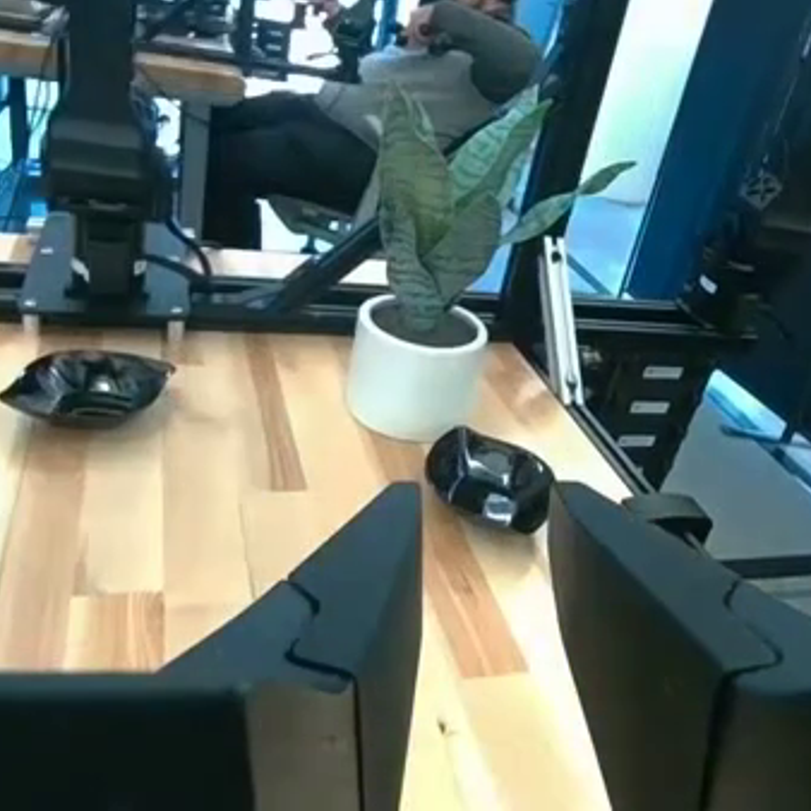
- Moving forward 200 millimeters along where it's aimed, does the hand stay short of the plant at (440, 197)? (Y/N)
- Y.
